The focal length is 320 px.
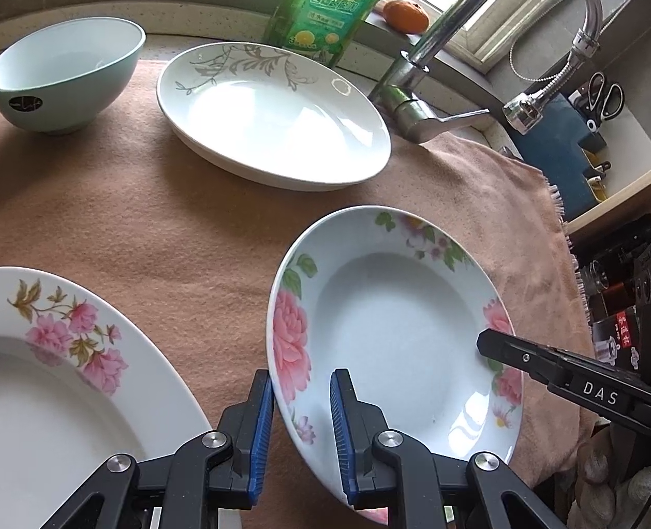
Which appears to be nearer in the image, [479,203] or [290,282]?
[290,282]

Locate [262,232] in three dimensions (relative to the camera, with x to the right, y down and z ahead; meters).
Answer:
(-0.037, -0.019, 0.182)

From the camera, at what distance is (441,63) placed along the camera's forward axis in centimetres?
42.8

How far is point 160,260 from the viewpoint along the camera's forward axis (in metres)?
0.149

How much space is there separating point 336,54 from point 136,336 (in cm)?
35.7

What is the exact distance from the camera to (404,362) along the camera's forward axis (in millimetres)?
172

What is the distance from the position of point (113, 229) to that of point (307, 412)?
0.134m

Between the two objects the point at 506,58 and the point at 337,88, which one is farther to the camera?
the point at 506,58

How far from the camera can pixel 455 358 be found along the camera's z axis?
0.186 m

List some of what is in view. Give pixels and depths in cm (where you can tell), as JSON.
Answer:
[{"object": "peach cloth", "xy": [185, 221], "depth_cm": 16.2}, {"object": "pale green bowl", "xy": [65, 73]}]

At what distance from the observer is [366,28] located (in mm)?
362

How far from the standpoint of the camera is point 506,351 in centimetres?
17.2

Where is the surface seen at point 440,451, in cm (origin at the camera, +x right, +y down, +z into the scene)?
(6.7, 10.3, 14.8)

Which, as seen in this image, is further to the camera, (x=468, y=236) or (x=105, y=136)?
(x=468, y=236)

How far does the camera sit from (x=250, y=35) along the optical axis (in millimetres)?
332

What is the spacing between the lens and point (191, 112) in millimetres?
197

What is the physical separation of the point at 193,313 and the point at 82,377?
65 millimetres

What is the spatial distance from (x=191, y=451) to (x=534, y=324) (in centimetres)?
35.9
